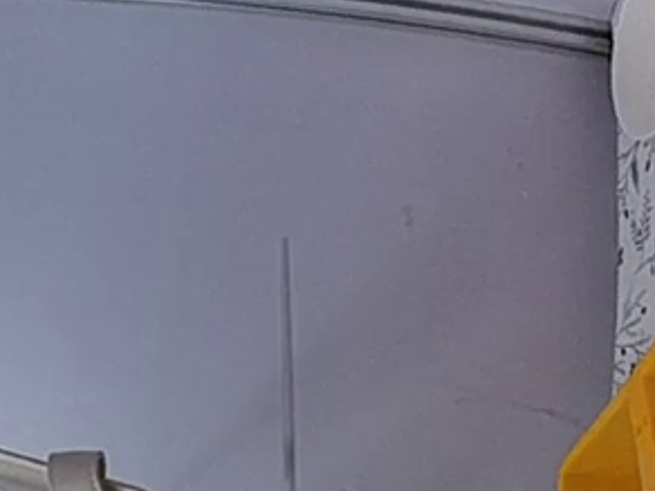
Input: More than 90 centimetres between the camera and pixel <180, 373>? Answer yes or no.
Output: no
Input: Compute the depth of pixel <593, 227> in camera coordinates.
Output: 0.685 metres
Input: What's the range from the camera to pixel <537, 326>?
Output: 0.664 metres
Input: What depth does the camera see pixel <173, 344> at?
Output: 0.638 metres
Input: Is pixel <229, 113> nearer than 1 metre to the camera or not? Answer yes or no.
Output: yes
